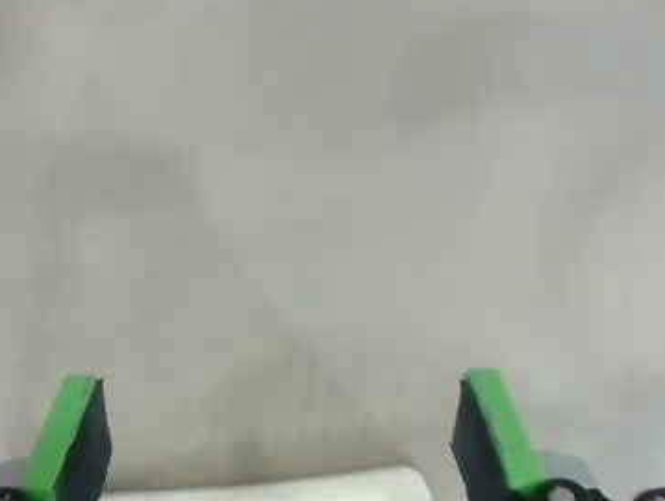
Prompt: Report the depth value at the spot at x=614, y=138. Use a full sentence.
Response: From the look of it, the spot at x=614, y=138 is 11.4 inches from the camera.

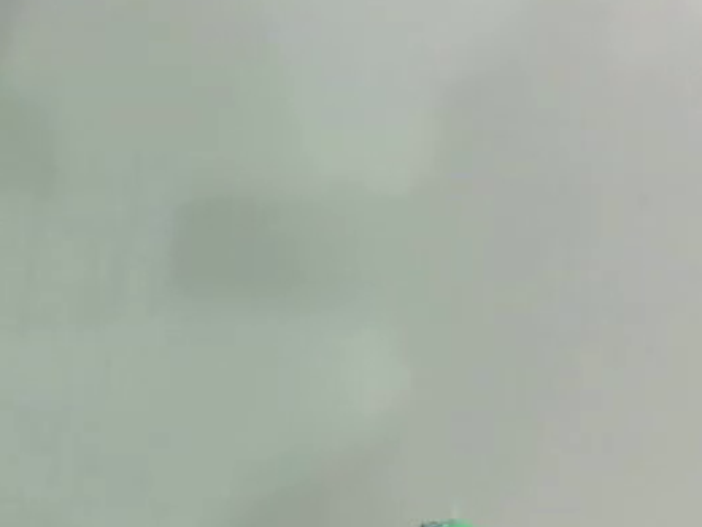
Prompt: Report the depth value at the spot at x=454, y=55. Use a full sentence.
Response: From the look of it, the spot at x=454, y=55 is 12.7 inches from the camera.

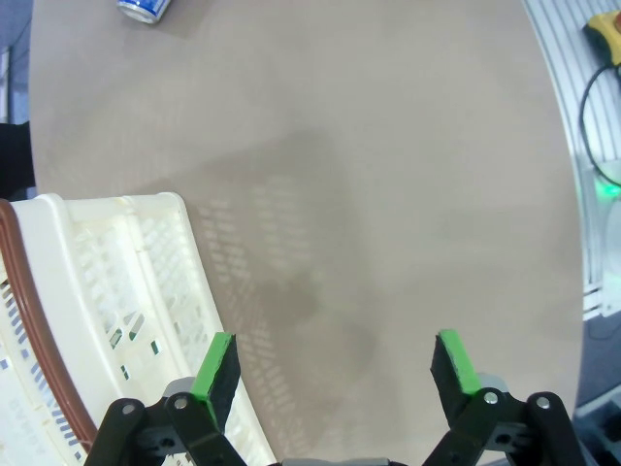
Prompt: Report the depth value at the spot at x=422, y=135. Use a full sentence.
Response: From the look of it, the spot at x=422, y=135 is 11.5 inches from the camera.

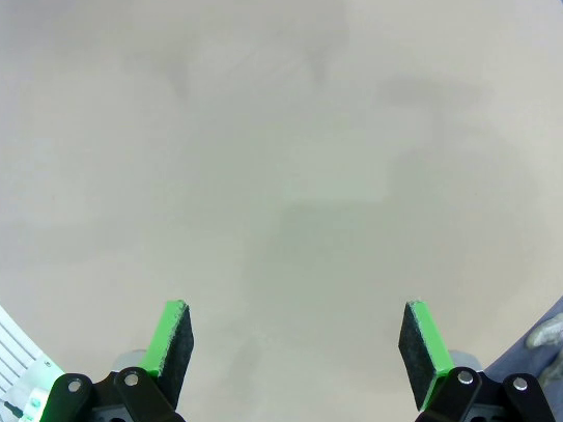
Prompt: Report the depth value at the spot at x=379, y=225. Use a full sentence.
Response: From the look of it, the spot at x=379, y=225 is 11.3 inches from the camera.

